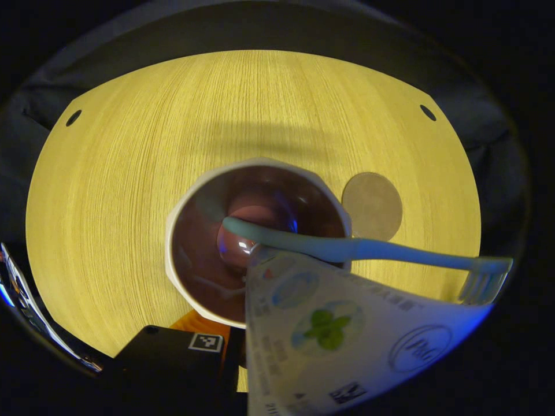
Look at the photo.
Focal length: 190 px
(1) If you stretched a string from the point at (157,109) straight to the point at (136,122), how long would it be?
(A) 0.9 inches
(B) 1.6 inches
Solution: B
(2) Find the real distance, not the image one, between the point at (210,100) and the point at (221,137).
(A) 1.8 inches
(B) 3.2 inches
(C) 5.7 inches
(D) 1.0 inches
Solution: B
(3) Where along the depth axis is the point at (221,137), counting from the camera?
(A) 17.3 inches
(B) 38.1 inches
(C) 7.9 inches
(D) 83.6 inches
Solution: C
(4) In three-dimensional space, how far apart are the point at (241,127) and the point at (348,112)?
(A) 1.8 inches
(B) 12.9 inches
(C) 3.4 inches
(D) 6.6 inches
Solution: D
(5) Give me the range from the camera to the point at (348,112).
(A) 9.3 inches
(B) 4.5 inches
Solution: A
